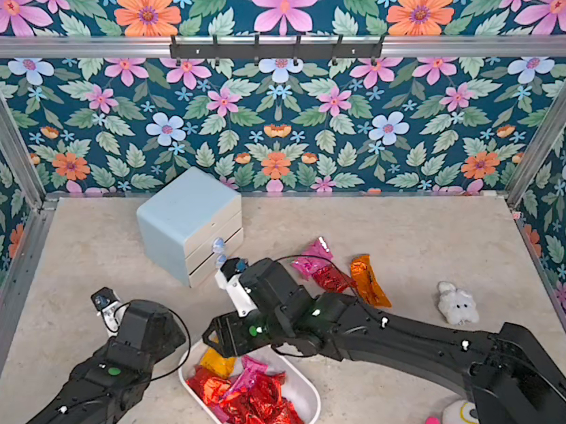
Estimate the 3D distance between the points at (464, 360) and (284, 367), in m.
0.427
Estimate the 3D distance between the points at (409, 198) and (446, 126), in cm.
20.2
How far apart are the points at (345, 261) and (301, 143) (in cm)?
29.2
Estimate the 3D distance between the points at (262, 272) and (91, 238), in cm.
60.7
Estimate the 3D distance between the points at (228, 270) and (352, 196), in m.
0.552
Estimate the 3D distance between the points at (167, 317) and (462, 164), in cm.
85.6
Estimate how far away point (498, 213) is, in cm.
119.8
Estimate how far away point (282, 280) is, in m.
0.675
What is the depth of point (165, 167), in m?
1.203
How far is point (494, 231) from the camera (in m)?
1.168
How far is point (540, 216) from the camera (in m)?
1.166
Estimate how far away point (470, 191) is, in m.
1.253
